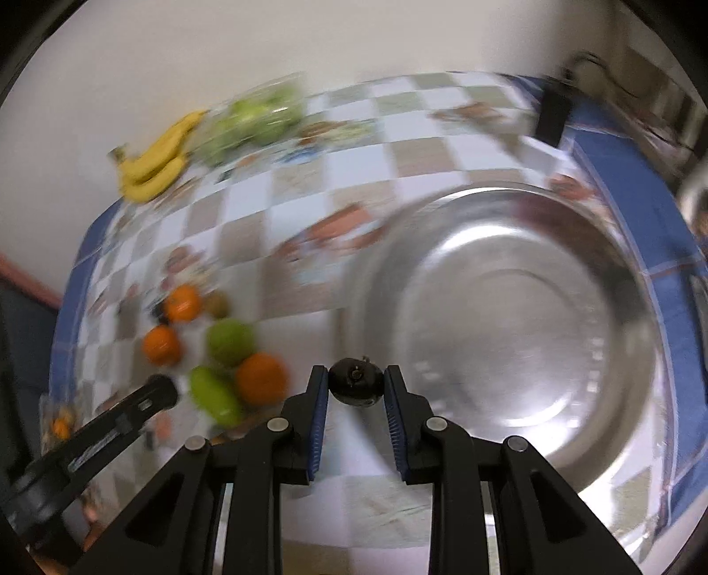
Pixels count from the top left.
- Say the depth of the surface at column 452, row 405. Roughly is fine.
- 16 centimetres
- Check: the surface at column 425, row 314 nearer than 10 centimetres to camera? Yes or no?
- No
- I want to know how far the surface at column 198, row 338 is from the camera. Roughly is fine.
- 23 centimetres
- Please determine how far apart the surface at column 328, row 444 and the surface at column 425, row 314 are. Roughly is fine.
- 12 centimetres
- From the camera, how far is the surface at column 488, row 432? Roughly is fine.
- 15 centimetres
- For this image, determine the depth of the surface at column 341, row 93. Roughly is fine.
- 33 centimetres
